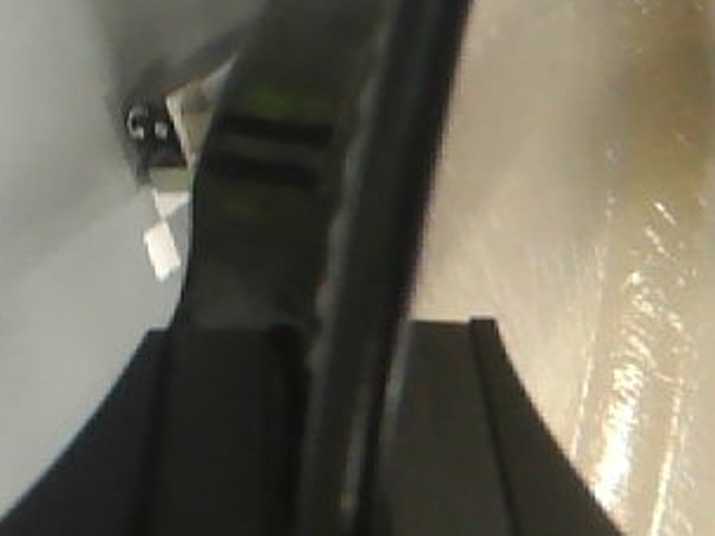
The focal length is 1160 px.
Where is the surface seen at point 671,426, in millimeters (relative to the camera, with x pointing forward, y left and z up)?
(250, -64, -32)

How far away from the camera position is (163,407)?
100 millimetres

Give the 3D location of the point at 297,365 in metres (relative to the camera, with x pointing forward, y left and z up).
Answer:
(0.107, 0.006, -0.009)

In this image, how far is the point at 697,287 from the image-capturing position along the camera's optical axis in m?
0.251

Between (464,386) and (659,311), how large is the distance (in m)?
0.152

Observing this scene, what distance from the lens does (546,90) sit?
194mm

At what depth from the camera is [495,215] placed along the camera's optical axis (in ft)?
0.622

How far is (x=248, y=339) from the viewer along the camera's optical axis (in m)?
0.110

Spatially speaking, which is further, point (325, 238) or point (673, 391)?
point (673, 391)

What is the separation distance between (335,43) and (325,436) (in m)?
0.056

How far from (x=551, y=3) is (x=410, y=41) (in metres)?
0.105

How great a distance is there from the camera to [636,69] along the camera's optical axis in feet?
0.717

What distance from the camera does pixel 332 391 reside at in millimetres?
90

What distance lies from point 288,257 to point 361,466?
31 mm

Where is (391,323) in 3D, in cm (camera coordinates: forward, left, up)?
(9.2, -0.3, -0.4)

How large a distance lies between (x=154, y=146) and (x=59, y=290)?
9.97 inches

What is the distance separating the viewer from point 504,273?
7.82 inches

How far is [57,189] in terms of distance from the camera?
1418 millimetres

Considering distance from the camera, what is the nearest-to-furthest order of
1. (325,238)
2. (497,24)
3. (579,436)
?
(325,238) → (497,24) → (579,436)

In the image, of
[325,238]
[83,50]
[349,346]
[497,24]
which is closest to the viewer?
[349,346]

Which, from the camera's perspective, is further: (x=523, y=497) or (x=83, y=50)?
(x=83, y=50)

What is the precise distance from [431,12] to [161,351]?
4.0cm

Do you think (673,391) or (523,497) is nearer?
(523,497)
